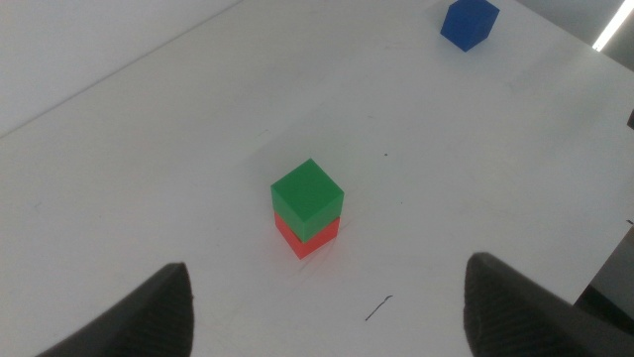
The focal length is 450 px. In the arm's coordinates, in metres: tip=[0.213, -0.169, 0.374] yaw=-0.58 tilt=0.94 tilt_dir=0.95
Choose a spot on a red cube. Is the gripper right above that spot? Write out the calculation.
Red cube: pixel (318, 240)
Spot straight below the gripper: below the picture
Error right in the picture: about 0.010 m
Error up in the picture: about 0.163 m
Picture right, in the arm's axes = (cos(yaw), sin(yaw)) = (cos(-0.58), sin(-0.58)) = (0.836, -0.548)
Picture up, in the arm's axes = (-sin(yaw), cos(yaw)) = (0.548, 0.836)
Move = error right * picture right + error up * picture up = 0.010 * (0.836, -0.548) + 0.163 * (0.548, 0.836) = (0.098, 0.131) m
New position = tip + move = (0.213, -0.169) + (0.098, 0.131) = (0.311, -0.038) m
Distance to move = sqrt(0.098^2 + 0.131^2) = 0.164 m
Lined up (within 0.02 m)? 0.164 >= 0.02, so no
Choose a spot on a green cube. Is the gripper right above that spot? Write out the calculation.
Green cube: pixel (308, 193)
Spot straight below the gripper: below the picture
Error right in the picture: about -0.001 m
Error up in the picture: about 0.174 m
Picture right, in the arm's axes = (cos(yaw), sin(yaw)) = (cos(-0.58), sin(-0.58)) = (0.836, -0.548)
Picture up, in the arm's axes = (-sin(yaw), cos(yaw)) = (0.548, 0.836)
Move = error right * picture right + error up * picture up = -0.001 * (0.836, -0.548) + 0.174 * (0.548, 0.836) = (0.095, 0.146) m
New position = tip + move = (0.213, -0.169) + (0.095, 0.146) = (0.308, -0.023) m
Distance to move = sqrt(0.095^2 + 0.146^2) = 0.174 m
Lined up (within 0.02 m)? 0.174 >= 0.02, so no
